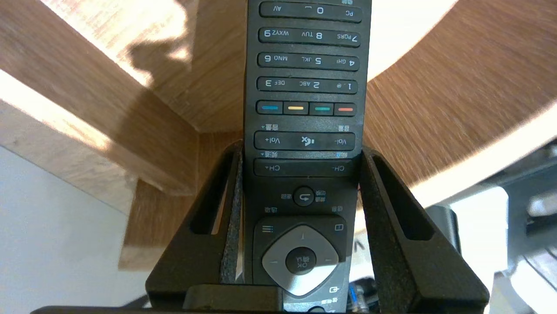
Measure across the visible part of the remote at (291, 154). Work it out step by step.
True size: about 4.2 cm
Edges: (244, 153), (359, 156)
Size in pixels = sqrt((359 - 244)^2 + (156 - 153)^2) = 115 px
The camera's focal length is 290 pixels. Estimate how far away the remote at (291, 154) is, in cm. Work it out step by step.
Depth = focal length * true size / size in pixels = 290 * 4.2 / 115 = 10.6 cm
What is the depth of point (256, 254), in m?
0.10
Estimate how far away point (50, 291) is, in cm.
70.3
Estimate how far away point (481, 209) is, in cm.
29.6
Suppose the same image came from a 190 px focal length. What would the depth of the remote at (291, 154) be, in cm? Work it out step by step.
Depth = focal length * true size / size in pixels = 190 * 4.2 / 115 = 6.9 cm
